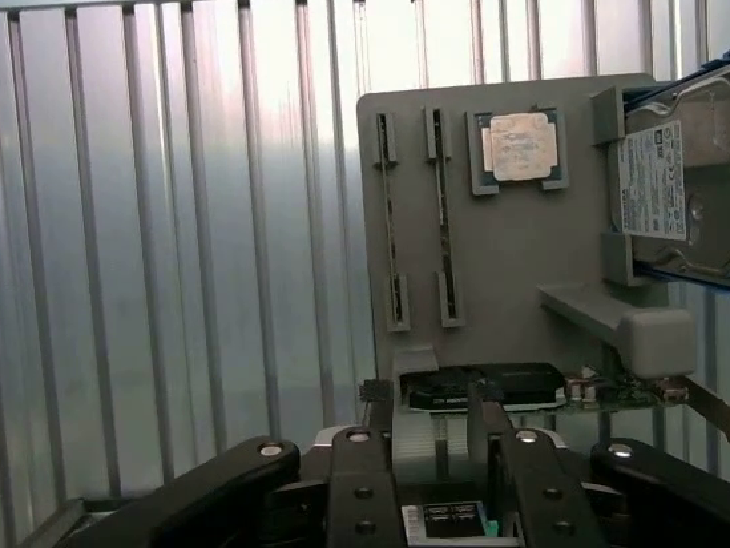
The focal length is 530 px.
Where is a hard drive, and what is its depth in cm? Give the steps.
Pixel: (706, 205)
Endpoints: (691, 79), (714, 283)
Span in the image = √((714 - 691)² + (283 - 79)²) = 205 px
True span ≈ 10.2 cm
Distance = focal length × true span / span in the image = 530 × 10.2 / 205 = 26.4 cm
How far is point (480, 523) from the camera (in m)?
0.34
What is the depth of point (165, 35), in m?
0.36
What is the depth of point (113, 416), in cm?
37.3
